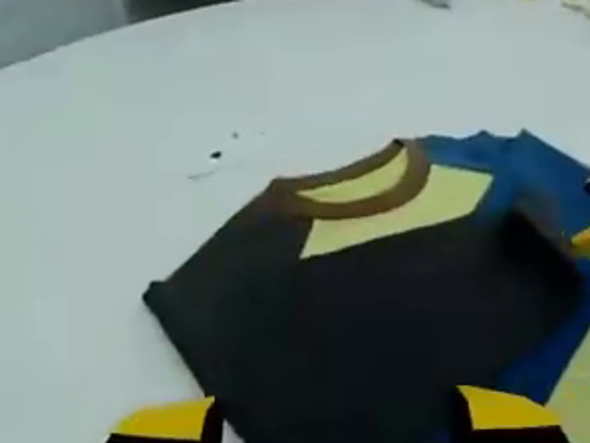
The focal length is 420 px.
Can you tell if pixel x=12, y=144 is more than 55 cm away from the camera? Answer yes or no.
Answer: no
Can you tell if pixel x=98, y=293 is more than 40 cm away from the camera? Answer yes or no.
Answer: no
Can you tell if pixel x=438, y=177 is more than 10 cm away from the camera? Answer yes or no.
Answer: yes
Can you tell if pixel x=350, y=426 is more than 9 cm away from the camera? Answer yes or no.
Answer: yes
